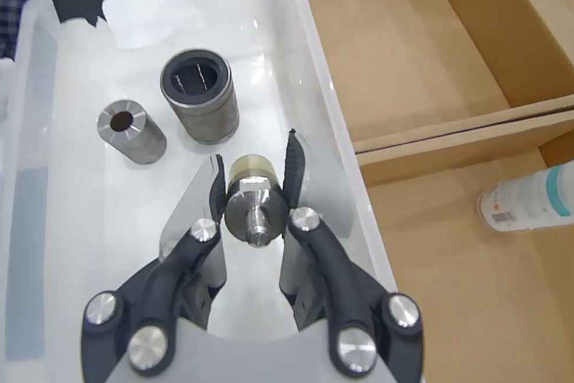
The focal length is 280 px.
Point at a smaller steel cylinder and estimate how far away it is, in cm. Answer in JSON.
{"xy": [130, 133], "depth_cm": 20.7}
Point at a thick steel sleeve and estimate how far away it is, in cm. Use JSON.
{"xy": [201, 100], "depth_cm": 19.1}
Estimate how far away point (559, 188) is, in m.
0.16
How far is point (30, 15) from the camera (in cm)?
18.6
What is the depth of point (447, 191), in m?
0.23
